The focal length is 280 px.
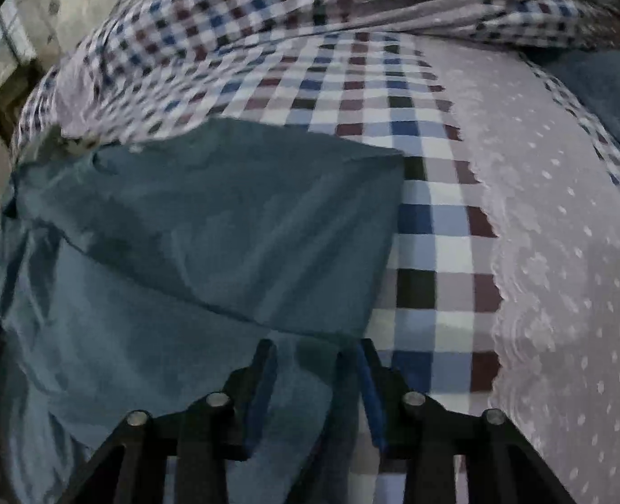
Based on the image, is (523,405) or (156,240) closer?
(523,405)

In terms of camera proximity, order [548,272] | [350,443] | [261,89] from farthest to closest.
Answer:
[261,89], [548,272], [350,443]

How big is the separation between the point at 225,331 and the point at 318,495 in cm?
10.1

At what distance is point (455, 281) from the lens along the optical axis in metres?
0.14

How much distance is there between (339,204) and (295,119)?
13.0 cm

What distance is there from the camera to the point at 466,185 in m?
0.17

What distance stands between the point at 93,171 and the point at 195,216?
0.490ft

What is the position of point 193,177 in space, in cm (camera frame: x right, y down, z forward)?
(-9.2, -6.0, 20.1)

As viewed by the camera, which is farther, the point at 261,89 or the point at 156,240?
the point at 261,89

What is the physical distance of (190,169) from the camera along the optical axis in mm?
208

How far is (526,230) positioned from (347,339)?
149 millimetres

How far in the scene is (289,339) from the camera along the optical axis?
0.13 metres

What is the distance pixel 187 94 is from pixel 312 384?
1.273ft

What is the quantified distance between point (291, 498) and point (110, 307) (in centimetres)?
15.0

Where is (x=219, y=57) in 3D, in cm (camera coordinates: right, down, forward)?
(-16.3, -35.4, 39.1)

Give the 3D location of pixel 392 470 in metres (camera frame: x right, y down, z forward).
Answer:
(0.042, 0.111, 0.105)

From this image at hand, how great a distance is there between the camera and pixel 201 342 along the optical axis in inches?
5.27

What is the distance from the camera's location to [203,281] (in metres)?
0.16

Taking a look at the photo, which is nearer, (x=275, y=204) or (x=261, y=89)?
(x=275, y=204)

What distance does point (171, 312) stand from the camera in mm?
142

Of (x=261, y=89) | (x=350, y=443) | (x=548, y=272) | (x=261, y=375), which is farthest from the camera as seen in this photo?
(x=261, y=89)

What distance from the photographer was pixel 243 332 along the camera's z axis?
0.14 metres

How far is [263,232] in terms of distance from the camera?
0.550 ft
